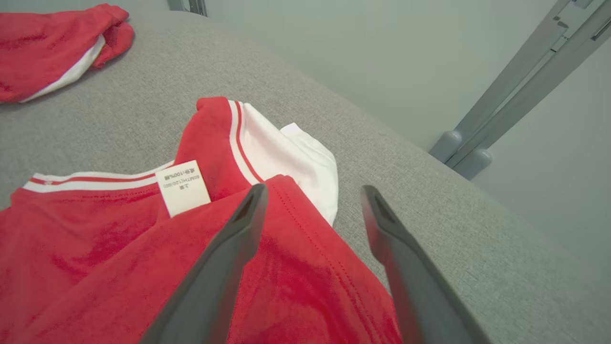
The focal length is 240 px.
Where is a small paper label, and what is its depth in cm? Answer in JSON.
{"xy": [181, 183], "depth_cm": 14.8}
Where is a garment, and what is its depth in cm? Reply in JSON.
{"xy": [56, 44], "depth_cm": 23.7}
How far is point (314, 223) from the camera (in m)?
0.15
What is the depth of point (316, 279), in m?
0.14
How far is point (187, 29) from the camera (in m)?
0.34
